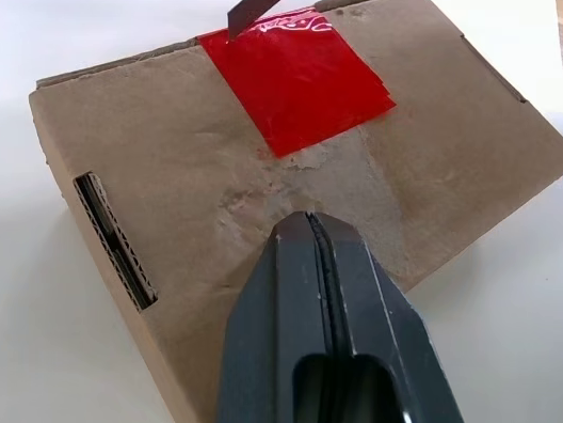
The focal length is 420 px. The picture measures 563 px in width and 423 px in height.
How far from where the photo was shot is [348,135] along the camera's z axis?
12.1 centimetres

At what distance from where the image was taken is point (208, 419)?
0.260 feet

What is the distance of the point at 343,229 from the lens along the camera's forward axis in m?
0.094

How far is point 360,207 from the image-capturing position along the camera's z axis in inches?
4.38

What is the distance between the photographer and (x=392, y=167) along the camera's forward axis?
11.9cm

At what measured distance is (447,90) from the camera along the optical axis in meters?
0.138

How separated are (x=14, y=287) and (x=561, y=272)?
0.190 meters

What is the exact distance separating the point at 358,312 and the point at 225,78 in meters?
0.083

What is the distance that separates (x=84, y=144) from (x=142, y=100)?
0.019 meters

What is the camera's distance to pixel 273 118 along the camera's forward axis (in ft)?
0.386

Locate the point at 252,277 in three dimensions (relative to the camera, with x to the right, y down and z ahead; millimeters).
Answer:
(-6, 13, 82)

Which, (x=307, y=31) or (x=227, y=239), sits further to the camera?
(x=307, y=31)

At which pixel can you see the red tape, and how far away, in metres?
(298, 79), 0.126 metres

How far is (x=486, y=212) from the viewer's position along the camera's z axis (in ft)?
0.393

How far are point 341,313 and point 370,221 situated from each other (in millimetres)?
50

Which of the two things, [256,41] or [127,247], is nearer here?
[127,247]

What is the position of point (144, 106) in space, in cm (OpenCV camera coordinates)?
(-3.6, -2.8, 10.9)
